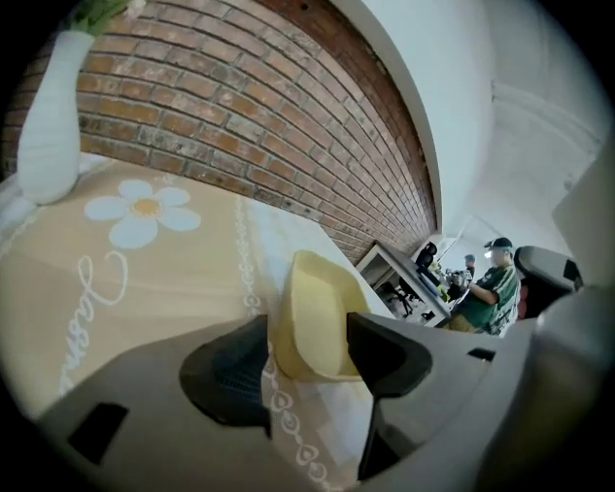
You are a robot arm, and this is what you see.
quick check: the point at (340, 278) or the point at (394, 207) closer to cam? The point at (340, 278)
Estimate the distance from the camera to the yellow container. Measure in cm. 17.4 cm
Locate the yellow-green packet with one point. I don't see a yellow-green packet.
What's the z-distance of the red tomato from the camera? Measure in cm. I'd need a view that shows the red tomato, and this one doesn't.
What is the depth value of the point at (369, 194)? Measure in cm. 81.7 cm
